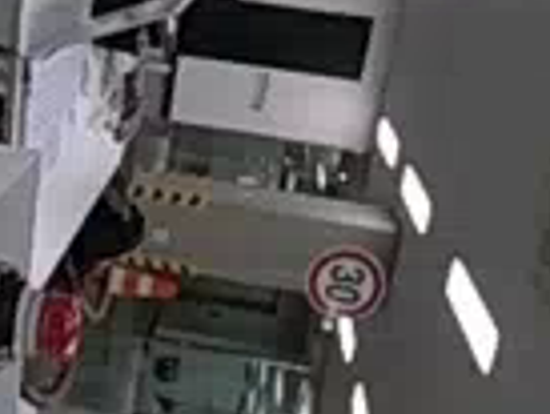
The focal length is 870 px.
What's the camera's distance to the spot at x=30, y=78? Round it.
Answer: 1.3 meters
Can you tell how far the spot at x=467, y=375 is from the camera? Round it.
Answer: 6.0 meters
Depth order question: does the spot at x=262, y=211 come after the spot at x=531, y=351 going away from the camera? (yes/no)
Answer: Yes
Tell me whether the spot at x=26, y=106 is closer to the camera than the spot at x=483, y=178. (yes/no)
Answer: Yes
